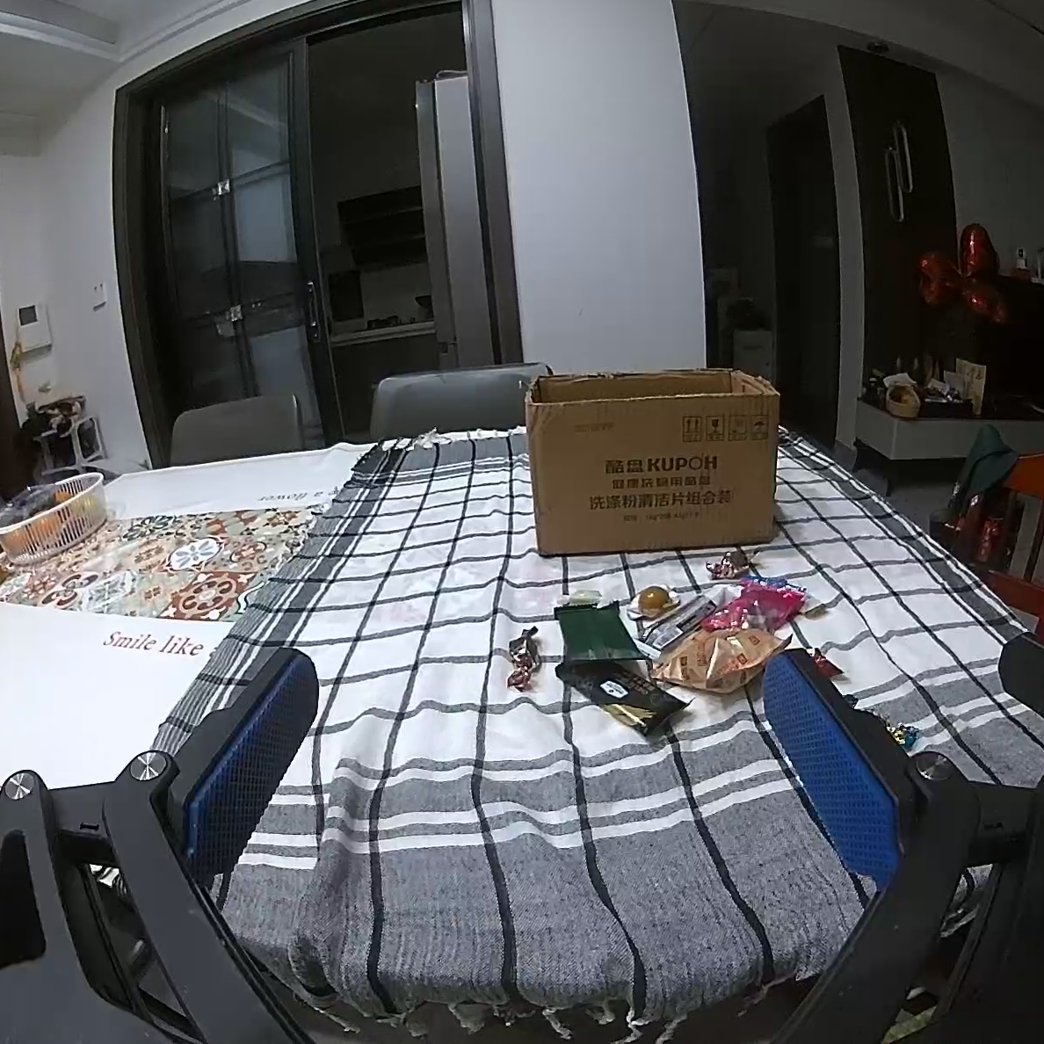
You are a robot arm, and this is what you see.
Prompt: Please work out how wide the cardboard box at column 653, row 465 is. Use millimeters.
Response: 231 mm

Prompt: Need depth of the snacks at column 662, row 636 from the camera. Use millimeters.
Response: 376 mm

Prompt: What's the distance to the checked cloth at column 460, row 825 from the camera position in millimeters?
Response: 252 mm

Prompt: Calculate the distance from the snacks at column 662, row 636 to the checked cloth at column 460, row 825. Use millimeters.
Response: 197 mm

